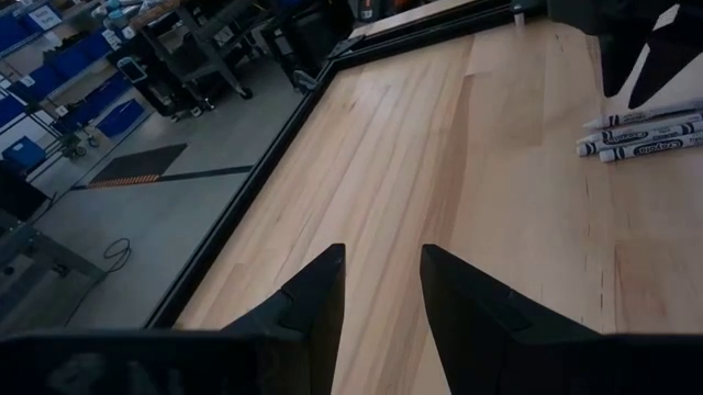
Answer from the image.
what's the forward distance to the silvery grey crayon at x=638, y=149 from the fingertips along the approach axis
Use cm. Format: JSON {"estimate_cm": 17}
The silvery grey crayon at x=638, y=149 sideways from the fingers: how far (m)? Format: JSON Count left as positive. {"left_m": -0.21}
